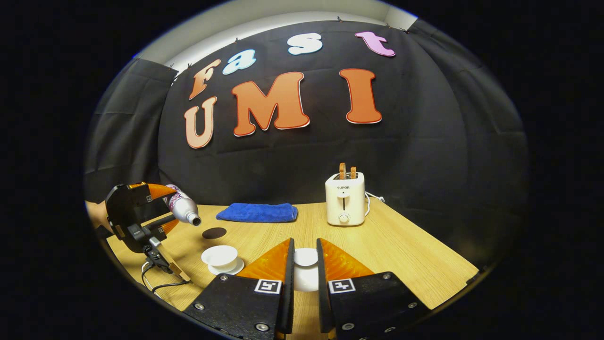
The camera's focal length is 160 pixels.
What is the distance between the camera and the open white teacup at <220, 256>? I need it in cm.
22.4 cm
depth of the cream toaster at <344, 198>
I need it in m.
0.410 m
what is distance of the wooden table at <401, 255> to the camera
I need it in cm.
22.7 cm
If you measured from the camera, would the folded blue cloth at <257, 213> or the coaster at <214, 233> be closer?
the coaster
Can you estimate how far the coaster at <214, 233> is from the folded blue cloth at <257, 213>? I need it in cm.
20.6 cm
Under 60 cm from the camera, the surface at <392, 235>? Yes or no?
yes
